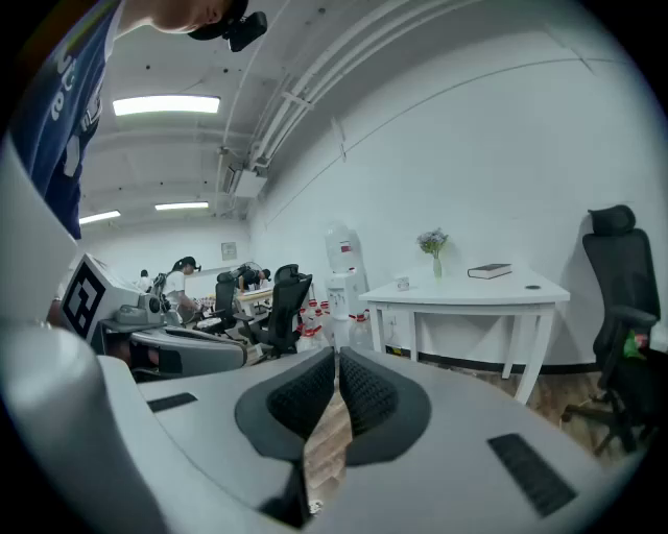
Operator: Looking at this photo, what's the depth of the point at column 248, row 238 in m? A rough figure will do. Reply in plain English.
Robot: The distance from the camera to the point at column 248, row 238 comes out to 5.0 m.
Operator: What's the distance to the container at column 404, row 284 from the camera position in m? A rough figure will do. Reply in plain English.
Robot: From the lens, the container at column 404, row 284 is about 0.8 m away.
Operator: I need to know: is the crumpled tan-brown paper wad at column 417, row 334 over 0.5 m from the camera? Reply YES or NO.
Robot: This image doesn't seem to have a crumpled tan-brown paper wad in it.
